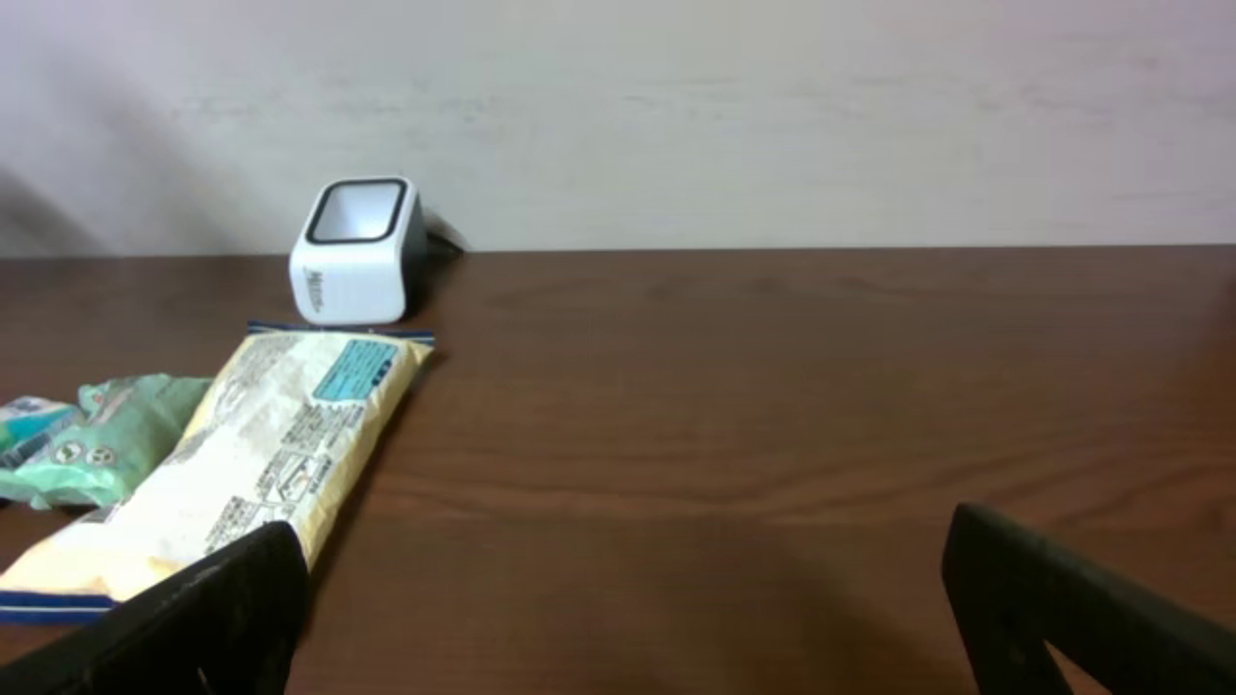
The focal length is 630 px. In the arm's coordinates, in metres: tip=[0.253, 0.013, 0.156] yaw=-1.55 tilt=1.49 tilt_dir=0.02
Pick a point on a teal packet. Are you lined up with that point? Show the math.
Teal packet: at (97, 460)
Where the gripper would land if lowered straight down: below the picture
Gap right in the picture ≈ -0.275 m
Gap up in the picture ≈ 0.186 m
Picture right, in the arm's axes = (cos(yaw), sin(yaw)) = (cos(-1.55), sin(-1.55)) = (0.021, -1.000)
Picture up, in the arm's axes = (-sin(yaw), cos(yaw)) = (1.000, 0.021)
Move = gap right * picture right + gap up * picture up = -0.275 * (0.021, -1.000) + 0.186 * (1.000, 0.021) = (0.180, 0.279) m
Target = tip + move = (0.253, 0.013) + (0.180, 0.279) = (0.433, 0.292) m
Distance to move = sqrt(0.180^2 + 0.279^2) = 0.332 m
Lined up (within 0.02 m)? 0.332 >= 0.02, so no
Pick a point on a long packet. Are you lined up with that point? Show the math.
Long packet: at (263, 464)
Where the gripper would land if lowered straight down: below the picture
Gap right in the picture ≈ -0.185 m
Gap up in the picture ≈ 0.182 m
Picture right, in the arm's axes = (cos(yaw), sin(yaw)) = (cos(-1.55), sin(-1.55)) = (0.021, -1.000)
Picture up, in the arm's axes = (-sin(yaw), cos(yaw)) = (1.000, 0.021)
Move = gap right * picture right + gap up * picture up = -0.185 * (0.021, -1.000) + 0.182 * (1.000, 0.021) = (0.178, 0.189) m
Target = tip + move = (0.253, 0.013) + (0.178, 0.189) = (0.431, 0.202) m
Distance to move = sqrt(0.178^2 + 0.189^2) = 0.260 m
Lined up (within 0.02 m)? 0.260 >= 0.02, so no
